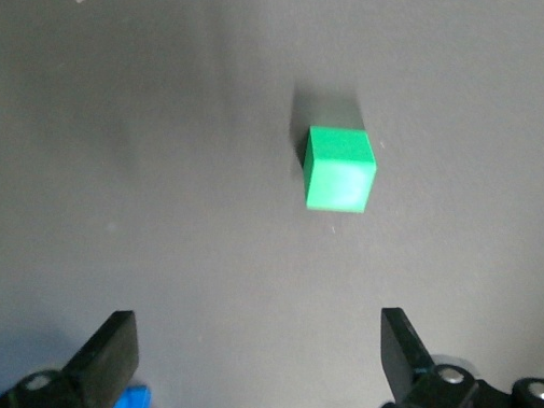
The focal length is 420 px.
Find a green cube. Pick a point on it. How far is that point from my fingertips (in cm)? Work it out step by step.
Where the fingertips would meet: pixel (260, 336), depth ≈ 16.4 cm
Green cube: pixel (339, 168), depth ≈ 23.0 cm
Ahead = object depth − fingertip depth = 23.0 − 16.4 = 6.6 cm
Right of the fingertips ≈ 4.0 cm
Down from the fingertips ≈ -6.8 cm
Total distance = √(ahead² + right² + down²) = √(6.6² + 4.0² + (-6.8)²) = 10.3 cm
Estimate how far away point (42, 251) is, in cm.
31.4
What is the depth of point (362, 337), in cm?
40.4
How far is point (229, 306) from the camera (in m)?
0.364
